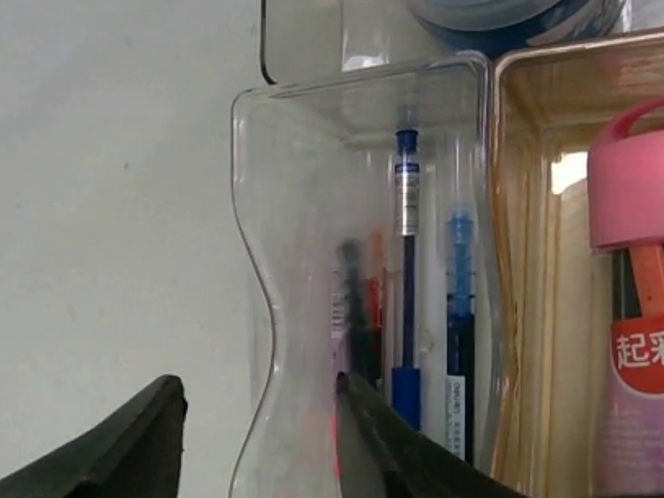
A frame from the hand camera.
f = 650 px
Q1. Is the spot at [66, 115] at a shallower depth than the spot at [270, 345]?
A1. no

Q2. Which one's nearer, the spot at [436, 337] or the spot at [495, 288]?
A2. the spot at [495, 288]

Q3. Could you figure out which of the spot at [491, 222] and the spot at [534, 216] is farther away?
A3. the spot at [534, 216]

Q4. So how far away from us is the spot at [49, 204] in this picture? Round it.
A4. 32cm

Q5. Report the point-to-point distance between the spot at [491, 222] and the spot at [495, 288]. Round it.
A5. 2cm

